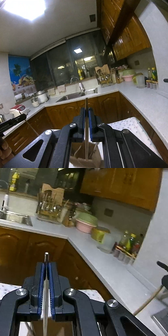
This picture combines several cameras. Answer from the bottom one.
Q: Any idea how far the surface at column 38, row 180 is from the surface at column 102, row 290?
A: Roughly 1.54 m.
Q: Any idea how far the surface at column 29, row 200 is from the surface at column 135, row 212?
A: Roughly 1.20 m.
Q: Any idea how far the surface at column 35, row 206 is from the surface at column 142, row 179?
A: Roughly 1.23 m.
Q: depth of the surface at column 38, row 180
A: Roughly 1.53 m.
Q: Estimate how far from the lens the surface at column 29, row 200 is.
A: Roughly 1.43 m.
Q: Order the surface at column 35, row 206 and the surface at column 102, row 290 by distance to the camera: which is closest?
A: The surface at column 102, row 290.
